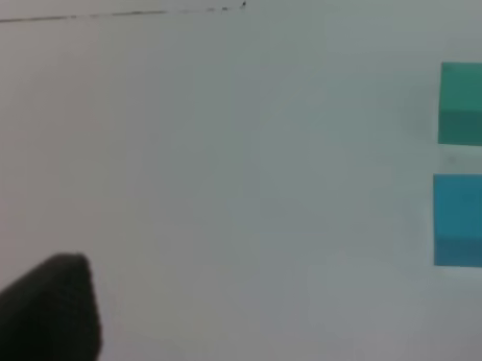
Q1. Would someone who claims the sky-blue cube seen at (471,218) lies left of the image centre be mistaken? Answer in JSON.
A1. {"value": "yes"}

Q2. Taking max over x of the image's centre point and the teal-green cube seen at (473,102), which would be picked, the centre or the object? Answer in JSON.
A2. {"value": "the object"}

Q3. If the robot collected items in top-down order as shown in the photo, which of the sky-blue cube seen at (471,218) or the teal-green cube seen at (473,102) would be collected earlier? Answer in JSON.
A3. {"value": "the teal-green cube"}

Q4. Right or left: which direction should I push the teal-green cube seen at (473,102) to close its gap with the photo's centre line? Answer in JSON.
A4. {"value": "left"}

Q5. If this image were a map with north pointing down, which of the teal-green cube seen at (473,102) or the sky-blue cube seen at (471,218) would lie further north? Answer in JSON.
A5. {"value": "the sky-blue cube"}

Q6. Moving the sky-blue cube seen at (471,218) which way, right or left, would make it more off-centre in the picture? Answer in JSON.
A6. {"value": "right"}

